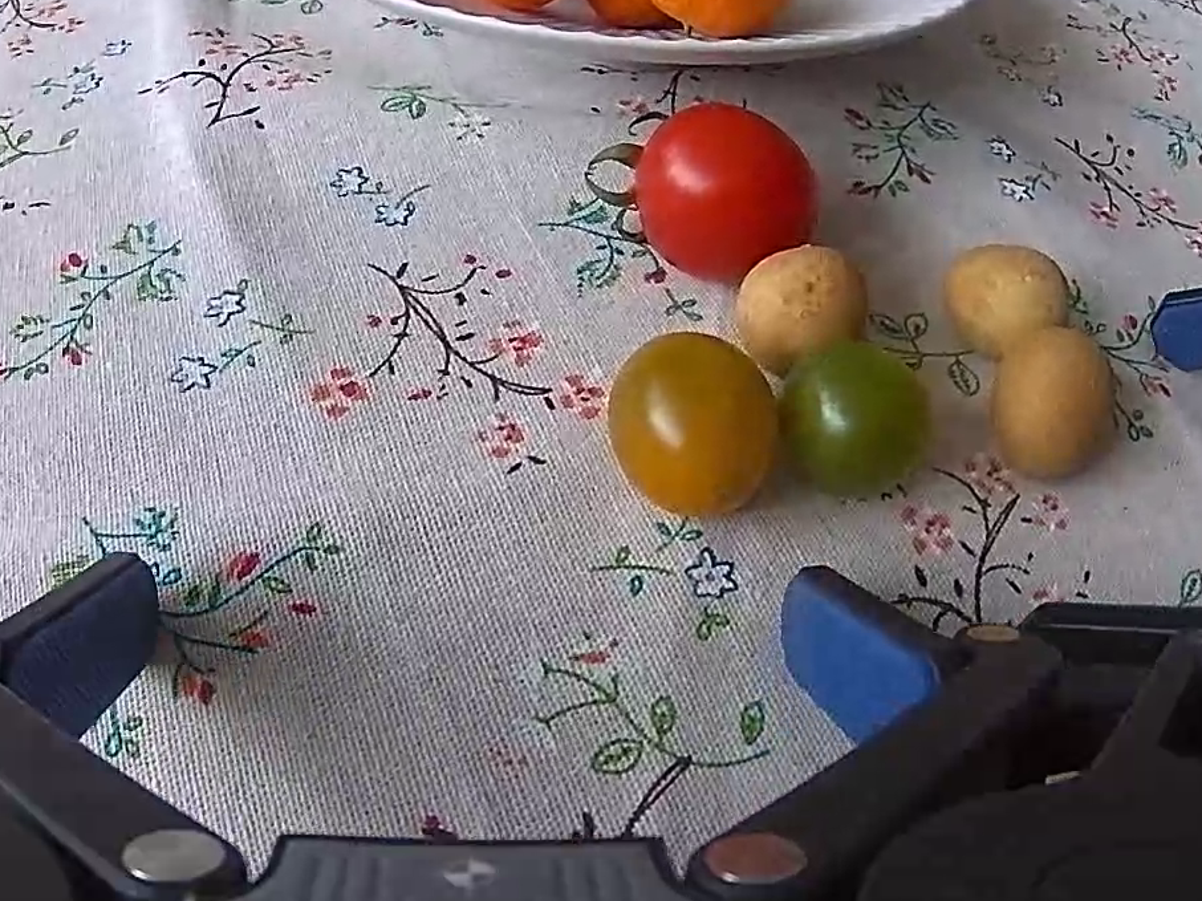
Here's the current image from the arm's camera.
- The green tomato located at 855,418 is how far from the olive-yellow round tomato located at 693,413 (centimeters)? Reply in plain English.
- The 3D distance between the olive-yellow round tomato located at 693,413 and the green tomato located at 855,418 comes to 2.8 cm.
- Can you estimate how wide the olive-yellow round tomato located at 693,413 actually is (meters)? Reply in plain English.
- The olive-yellow round tomato located at 693,413 is roughly 0.027 m across.
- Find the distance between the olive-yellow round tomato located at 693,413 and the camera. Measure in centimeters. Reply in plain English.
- The olive-yellow round tomato located at 693,413 has a depth from the camera of 14.8 cm.
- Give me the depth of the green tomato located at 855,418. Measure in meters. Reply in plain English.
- In this image, the depth of the green tomato located at 855,418 is roughly 0.150 m.
